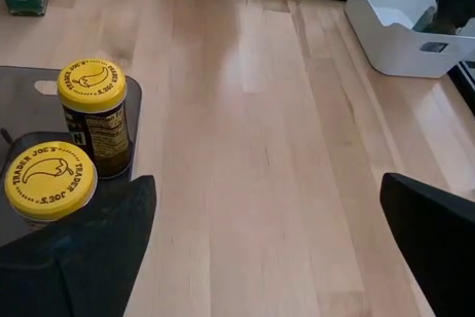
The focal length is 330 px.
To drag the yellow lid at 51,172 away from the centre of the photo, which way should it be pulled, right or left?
left
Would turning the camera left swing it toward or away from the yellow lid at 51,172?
toward
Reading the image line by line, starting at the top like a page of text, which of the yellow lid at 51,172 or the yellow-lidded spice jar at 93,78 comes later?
the yellow lid
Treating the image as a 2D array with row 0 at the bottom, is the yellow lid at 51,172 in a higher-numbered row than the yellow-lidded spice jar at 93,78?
no
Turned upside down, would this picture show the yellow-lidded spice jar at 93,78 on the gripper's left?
no
